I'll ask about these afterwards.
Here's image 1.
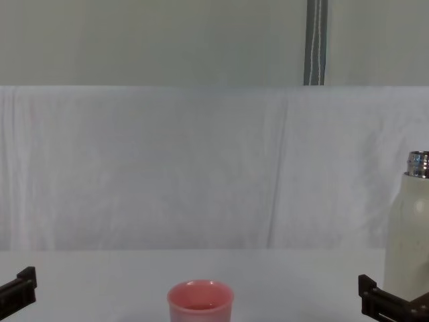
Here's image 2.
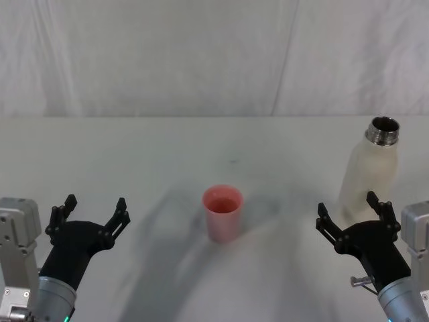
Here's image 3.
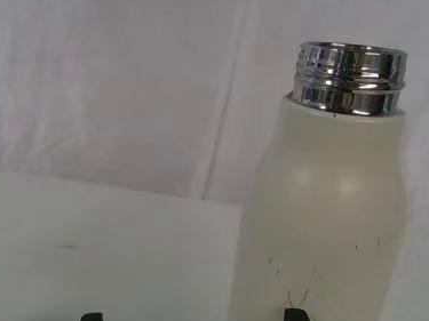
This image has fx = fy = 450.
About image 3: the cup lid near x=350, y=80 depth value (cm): 15.9
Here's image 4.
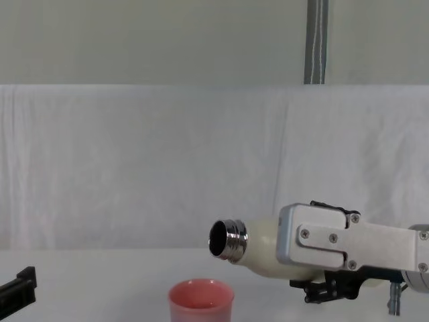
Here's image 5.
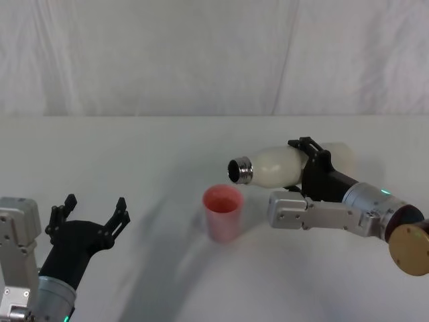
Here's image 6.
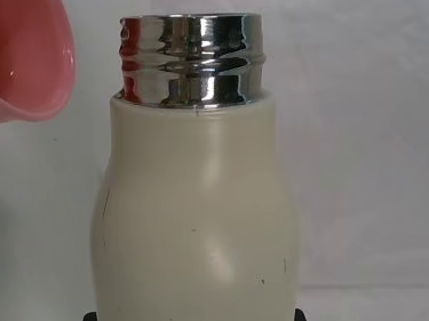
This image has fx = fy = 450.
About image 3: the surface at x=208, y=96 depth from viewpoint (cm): 59.9
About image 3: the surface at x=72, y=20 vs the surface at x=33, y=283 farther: surface at x=72, y=20
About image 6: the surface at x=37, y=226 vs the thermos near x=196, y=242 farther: surface at x=37, y=226
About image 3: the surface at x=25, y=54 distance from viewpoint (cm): 61.6
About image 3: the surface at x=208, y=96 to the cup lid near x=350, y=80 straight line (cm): 44.7
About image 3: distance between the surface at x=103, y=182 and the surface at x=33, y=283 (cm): 28.7
